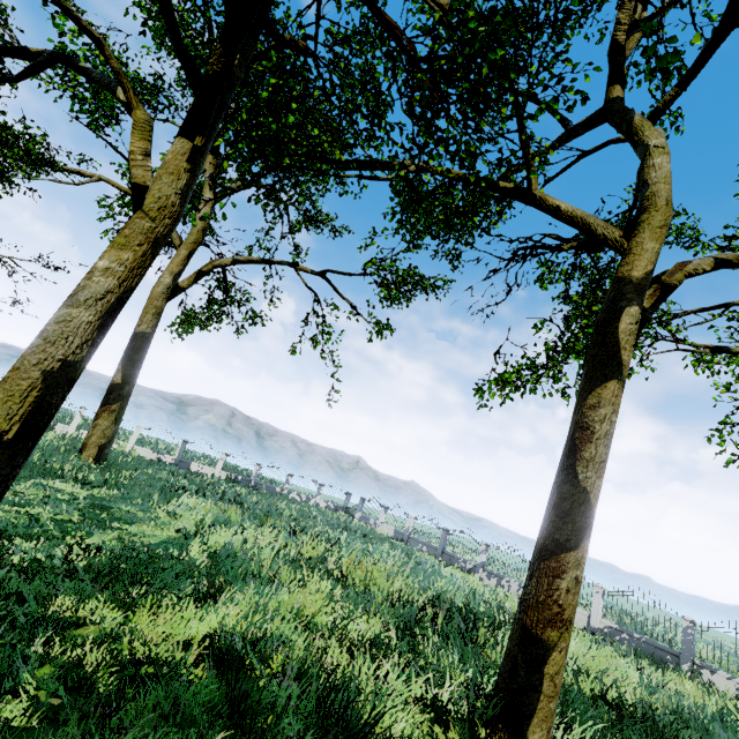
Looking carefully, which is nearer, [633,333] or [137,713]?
[137,713]

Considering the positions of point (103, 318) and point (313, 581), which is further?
point (313, 581)

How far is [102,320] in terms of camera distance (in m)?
5.25

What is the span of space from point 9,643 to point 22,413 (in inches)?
109

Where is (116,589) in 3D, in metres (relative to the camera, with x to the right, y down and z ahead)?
(-4.40, 3.82, 6.42)

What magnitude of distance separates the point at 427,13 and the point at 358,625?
1916cm

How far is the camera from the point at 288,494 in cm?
3028

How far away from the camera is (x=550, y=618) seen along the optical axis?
596cm

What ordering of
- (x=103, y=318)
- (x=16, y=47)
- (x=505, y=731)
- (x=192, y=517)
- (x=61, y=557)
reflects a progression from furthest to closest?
1. (x=192, y=517)
2. (x=16, y=47)
3. (x=61, y=557)
4. (x=505, y=731)
5. (x=103, y=318)

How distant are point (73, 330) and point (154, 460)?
2385 centimetres

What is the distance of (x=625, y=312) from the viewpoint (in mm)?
7223

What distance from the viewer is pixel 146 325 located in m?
18.5

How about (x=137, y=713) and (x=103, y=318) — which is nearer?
(x=137, y=713)

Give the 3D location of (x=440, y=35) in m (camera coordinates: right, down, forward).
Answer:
(1.43, -6.73, 7.44)

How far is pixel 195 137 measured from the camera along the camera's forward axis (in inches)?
259

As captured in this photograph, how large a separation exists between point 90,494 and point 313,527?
34.8 feet

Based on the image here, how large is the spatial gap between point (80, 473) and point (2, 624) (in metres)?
12.3

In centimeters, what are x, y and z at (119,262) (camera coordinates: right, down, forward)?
(-369, -158, 546)

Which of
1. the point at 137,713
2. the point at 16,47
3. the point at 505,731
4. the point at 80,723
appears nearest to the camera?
the point at 80,723

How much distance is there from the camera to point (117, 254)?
5469mm

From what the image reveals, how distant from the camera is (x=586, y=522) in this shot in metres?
6.30

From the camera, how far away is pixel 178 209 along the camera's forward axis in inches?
243

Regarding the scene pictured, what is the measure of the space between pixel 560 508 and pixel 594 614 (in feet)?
50.4
